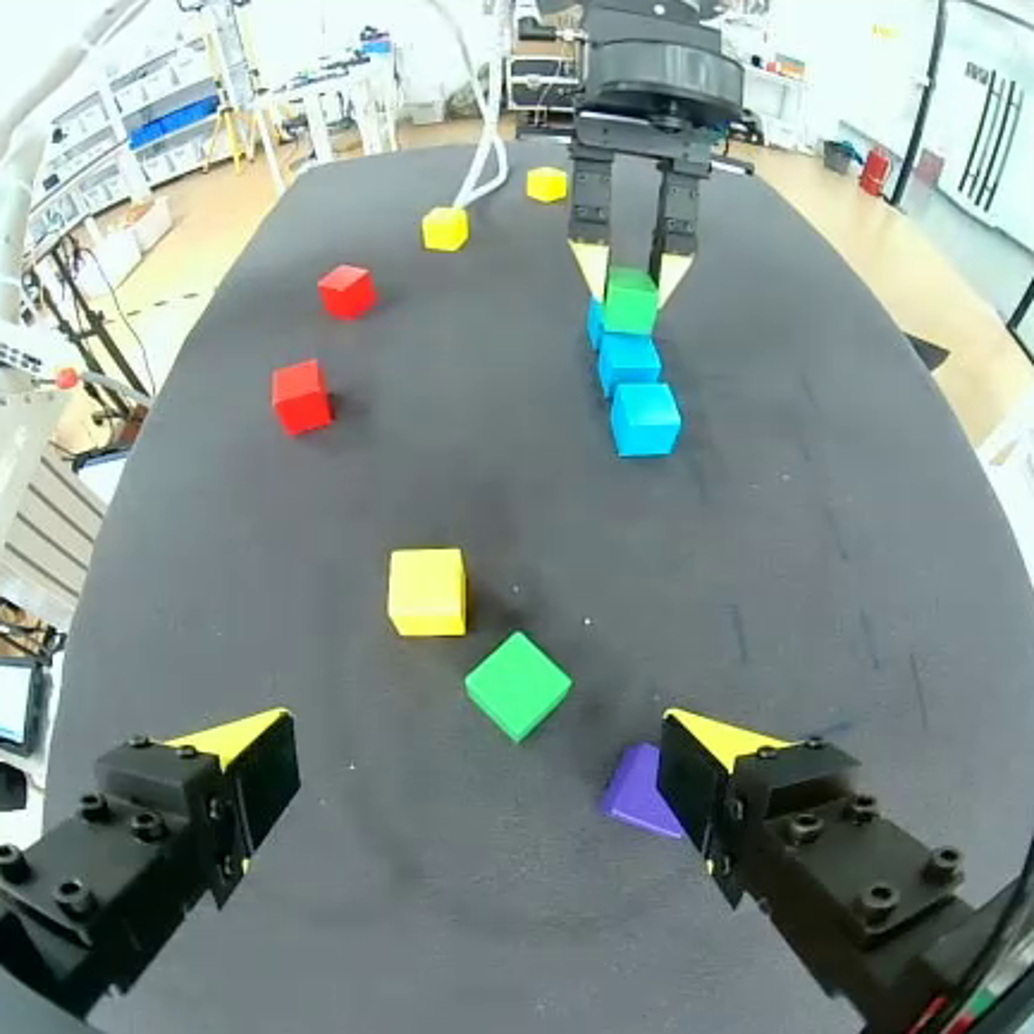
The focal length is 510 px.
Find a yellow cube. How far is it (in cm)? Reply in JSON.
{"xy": [423, 576], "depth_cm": 21.0}
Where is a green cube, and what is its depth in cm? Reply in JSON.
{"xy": [519, 688], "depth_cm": 18.6}
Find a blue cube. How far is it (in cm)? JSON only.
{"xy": [648, 416], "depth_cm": 25.1}
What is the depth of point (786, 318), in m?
0.343
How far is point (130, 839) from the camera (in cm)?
4.7
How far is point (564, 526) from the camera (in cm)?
25.5
